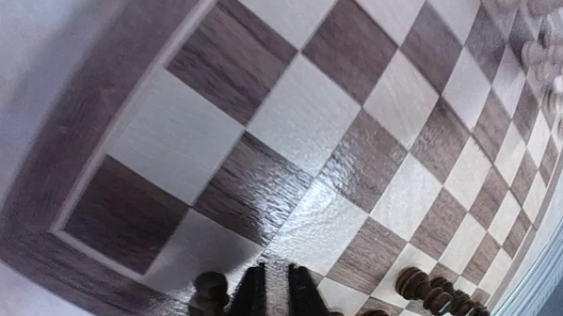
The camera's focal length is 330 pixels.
Q: Fingertips: closer than 13cm to the dark pawn seen at (413, 284)?
A: Yep
